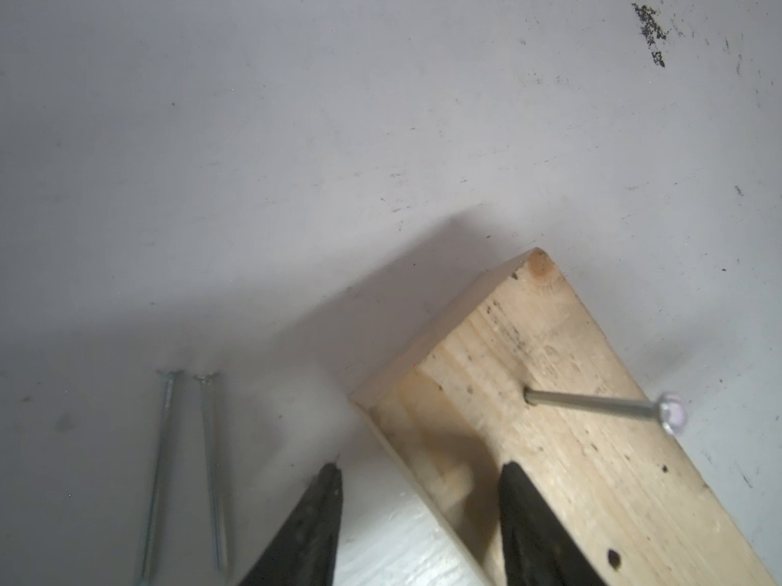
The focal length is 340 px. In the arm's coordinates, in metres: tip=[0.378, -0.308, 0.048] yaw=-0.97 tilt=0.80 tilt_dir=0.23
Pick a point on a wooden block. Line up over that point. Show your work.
Wooden block: pixel (614, 475)
Where the gripper would land: (417, 478)
Offset right in the picture ≈ 0.065 m
Offset up in the picture ≈ -0.003 m
Picture right, in the arm's axes = (cos(yaw), sin(yaw)) = (cos(-0.97), sin(-0.97)) = (0.565, -0.825)
Picture up, in the arm's axes = (-sin(yaw), cos(yaw)) = (0.825, 0.565)
Move = offset right * picture right + offset up * picture up = 0.065 * (0.565, -0.825) + (-0.003) * (0.825, 0.565) = (0.034, -0.055) m
Target = tip + move = (0.378, -0.308) + (0.034, -0.055) = (0.412, -0.363) m
Length of the move = sqrt(0.034^2 + (-0.055)^2) = 0.065 m
Already lined up (within 0.02 m)? 0.065 >= 0.02, so no
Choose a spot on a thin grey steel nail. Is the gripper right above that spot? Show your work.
Thin grey steel nail: pixel (218, 519)
Where the gripper would land: (417, 478)
Offset right in the picture ≈ -0.053 m
Offset up in the picture ≈ -0.013 m
Picture right, in the arm's axes = (cos(yaw), sin(yaw)) = (cos(-0.97), sin(-0.97)) = (0.565, -0.825)
Picture up, in the arm's axes = (-sin(yaw), cos(yaw)) = (0.825, 0.565)
Move = offset right * picture right + offset up * picture up = -0.053 * (0.565, -0.825) + (-0.013) * (0.825, 0.565) = (-0.041, 0.036) m
Target = tip + move = (0.378, -0.308) + (-0.041, 0.036) = (0.337, -0.272) m
Length of the move = sqrt((-0.041)^2 + 0.036^2) = 0.055 m
Lined up (within 0.02 m)? 0.055 >= 0.02, so no
